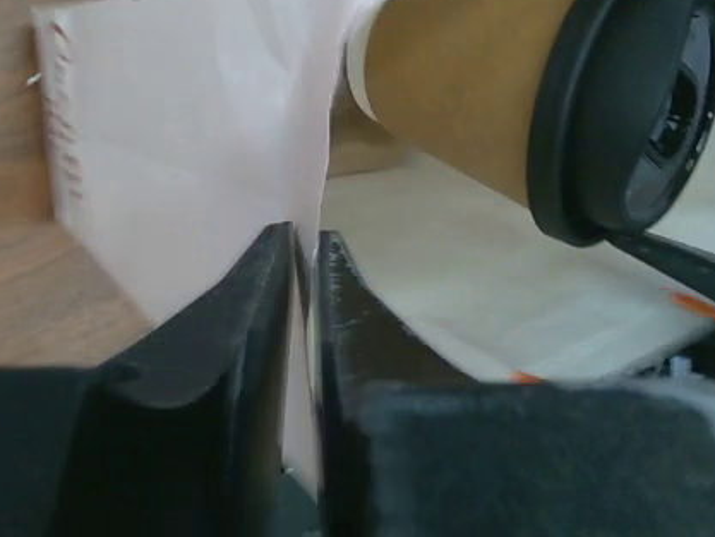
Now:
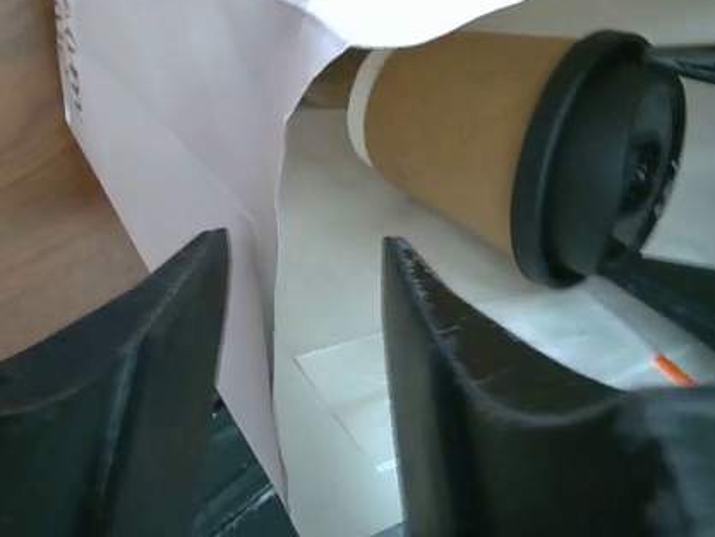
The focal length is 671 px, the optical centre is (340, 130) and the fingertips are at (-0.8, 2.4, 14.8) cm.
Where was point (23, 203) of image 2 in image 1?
[23, 297]
